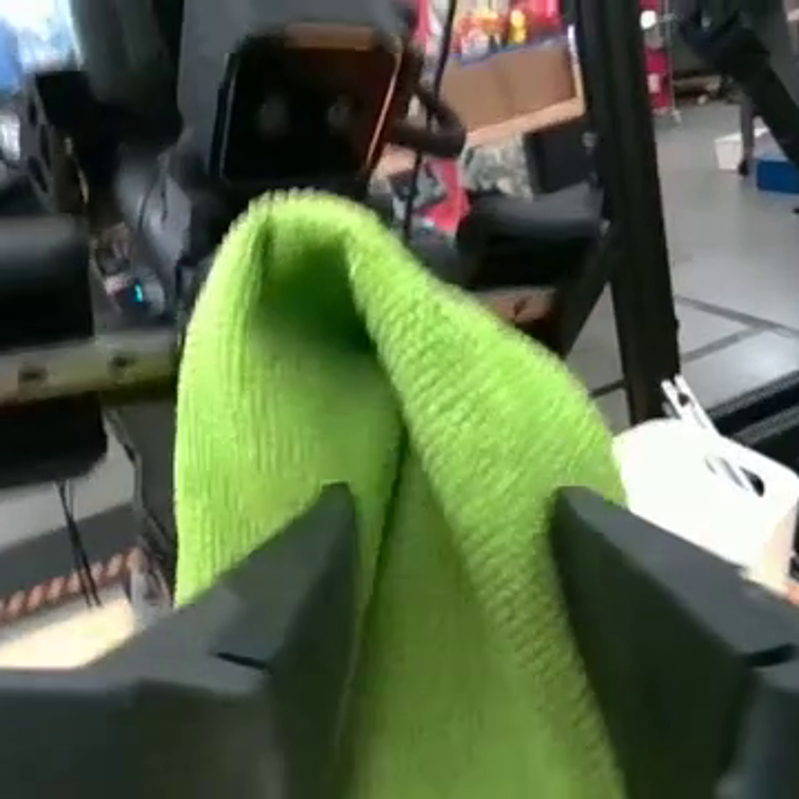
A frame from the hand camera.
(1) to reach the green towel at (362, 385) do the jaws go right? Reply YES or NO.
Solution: NO.
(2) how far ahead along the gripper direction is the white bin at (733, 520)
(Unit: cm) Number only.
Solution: 34.3
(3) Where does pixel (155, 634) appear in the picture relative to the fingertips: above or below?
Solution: Below.
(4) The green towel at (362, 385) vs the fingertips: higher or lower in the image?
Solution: Higher.
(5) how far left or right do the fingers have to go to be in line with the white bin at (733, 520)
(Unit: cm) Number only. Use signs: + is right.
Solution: +22.1
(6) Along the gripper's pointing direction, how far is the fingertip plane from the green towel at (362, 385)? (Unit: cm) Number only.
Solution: 1.0
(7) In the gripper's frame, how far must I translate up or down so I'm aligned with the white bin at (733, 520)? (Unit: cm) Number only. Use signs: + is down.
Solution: +18.6
